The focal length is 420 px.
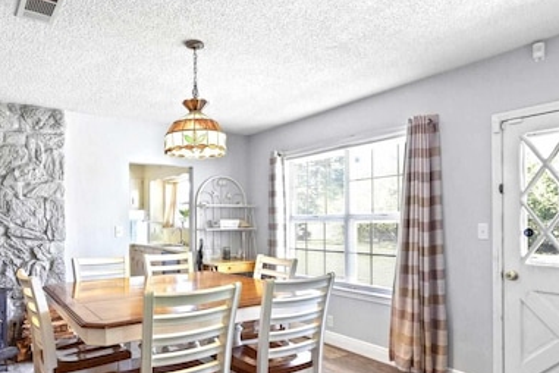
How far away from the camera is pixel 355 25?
2.54m

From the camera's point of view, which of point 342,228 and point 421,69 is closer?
point 421,69

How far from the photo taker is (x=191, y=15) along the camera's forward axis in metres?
2.29

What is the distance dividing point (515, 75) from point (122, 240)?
3630mm

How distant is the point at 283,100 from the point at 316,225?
138 cm

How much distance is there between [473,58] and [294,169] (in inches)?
86.7

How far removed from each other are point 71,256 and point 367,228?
288cm

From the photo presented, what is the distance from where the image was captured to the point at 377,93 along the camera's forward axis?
384 centimetres

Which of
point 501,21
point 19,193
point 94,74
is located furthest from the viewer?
point 19,193

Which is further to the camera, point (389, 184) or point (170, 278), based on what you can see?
point (389, 184)

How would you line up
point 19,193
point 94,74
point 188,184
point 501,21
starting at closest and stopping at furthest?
point 501,21, point 94,74, point 19,193, point 188,184

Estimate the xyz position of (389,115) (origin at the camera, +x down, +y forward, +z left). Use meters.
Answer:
(-0.59, 3.76, -0.90)

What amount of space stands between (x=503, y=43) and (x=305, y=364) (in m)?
2.31

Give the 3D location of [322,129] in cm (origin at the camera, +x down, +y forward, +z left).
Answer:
(-56, 440, -40)

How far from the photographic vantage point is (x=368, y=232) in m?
4.02

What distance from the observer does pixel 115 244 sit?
4.23 meters

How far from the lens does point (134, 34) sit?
8.11 feet

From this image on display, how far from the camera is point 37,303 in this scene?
5.56 feet

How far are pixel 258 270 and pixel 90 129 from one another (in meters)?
2.43

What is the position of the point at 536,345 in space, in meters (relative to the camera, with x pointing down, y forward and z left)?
(1.01, 2.81, -1.59)

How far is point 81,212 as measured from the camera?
4.06m

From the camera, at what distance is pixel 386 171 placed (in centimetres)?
390

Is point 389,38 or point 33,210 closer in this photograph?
point 389,38
